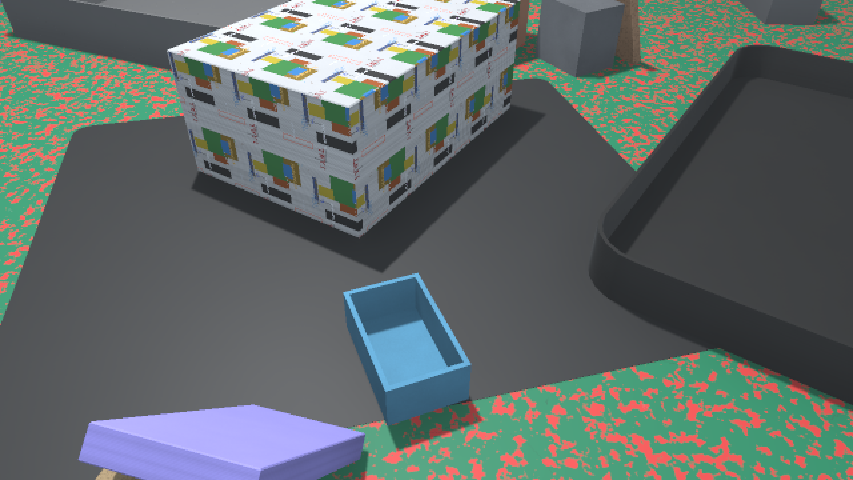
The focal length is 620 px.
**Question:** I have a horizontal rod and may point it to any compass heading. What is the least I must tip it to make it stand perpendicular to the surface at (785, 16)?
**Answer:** 0°

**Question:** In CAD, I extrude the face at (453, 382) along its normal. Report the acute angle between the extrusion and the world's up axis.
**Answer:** 90°

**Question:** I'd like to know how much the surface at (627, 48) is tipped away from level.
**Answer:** 70°

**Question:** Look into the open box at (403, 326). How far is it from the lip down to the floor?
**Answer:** 0.024 m

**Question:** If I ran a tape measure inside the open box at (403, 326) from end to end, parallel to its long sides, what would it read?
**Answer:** 0.067 m

